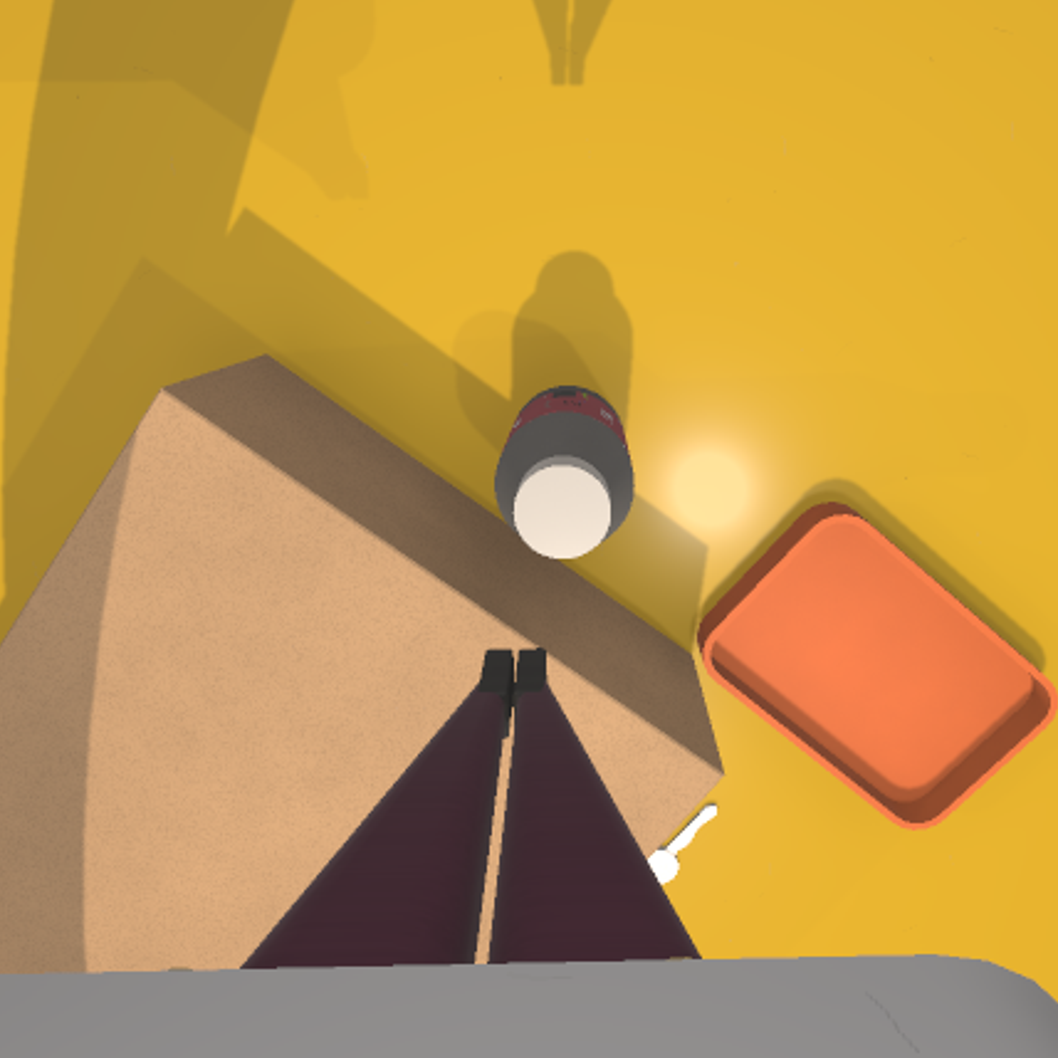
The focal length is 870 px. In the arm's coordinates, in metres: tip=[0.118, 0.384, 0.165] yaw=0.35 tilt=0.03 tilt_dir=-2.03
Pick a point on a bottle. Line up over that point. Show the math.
Bottle: at (564, 473)
Going straight down, the gripper lands at: (543, 499)
Error right in the picture ≈ 0.006 m
Error up in the picture ≈ 0.008 m
Picture right, in the arm's axes = (cos(yaw), sin(yaw)) = (cos(0.35), sin(0.35)) = (0.939, 0.343)
Picture up, in the arm's axes = (-sin(yaw), cos(yaw)) = (-0.343, 0.939)
Move = error right · picture right + error up · picture up = 0.006 · (0.939, 0.343) + 0.008 · (-0.343, 0.939) = (0.003, 0.010) m
New position = tip + move = (0.118, 0.384) + (0.003, 0.010) = (0.121, 0.394) m
Length of the move = √(0.003² + 0.010²) = 0.010 m
Lined up already (within 0.02 m)? 0.010 < 0.02, so yes
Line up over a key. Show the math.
Key: at (668, 856)
Going straight down, the gripper lands at: (543, 499)
Error right in the picture ≈ 0.050 m
Error up in the picture ≈ -0.206 m
Picture right, in the arm's axes = (cos(yaw), sin(yaw)) = (cos(0.35), sin(0.35)) = (0.939, 0.343)
Picture up, in the arm's axes = (-sin(yaw), cos(yaw)) = (-0.343, 0.939)
Move = error right · picture right + error up · picture up = 0.050 · (0.939, 0.343) + (-0.206) · (-0.343, 0.939) = (0.118, -0.176) m
New position = tip + move = (0.118, 0.384) + (0.118, -0.176) = (0.236, 0.208) m
Length of the move = √(0.118² + (-0.176)²) = 0.212 m
Lined up already (within 0.02 m)? 0.212 ≥ 0.02, so no
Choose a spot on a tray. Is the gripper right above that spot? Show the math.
Tray: at (873, 668)
Going straight down, the gripper lands at: (543, 499)
Error right in the picture ≈ 0.140 m
Error up in the picture ≈ -0.109 m
Picture right, in the arm's axes = (cos(yaw), sin(yaw)) = (cos(0.35), sin(0.35)) = (0.939, 0.343)
Picture up, in the arm's axes = (-sin(yaw), cos(yaw)) = (-0.343, 0.939)
Move = error right · picture right + error up · picture up = 0.140 · (0.939, 0.343) + (-0.109) · (-0.343, 0.939) = (0.169, -0.054) m
New position = tip + move = (0.118, 0.384) + (0.169, -0.054) = (0.287, 0.330) m
Length of the move = √(0.169² + (-0.054)²) = 0.177 m
Lined up (within 0.02 m)? 0.177 ≥ 0.02, so no
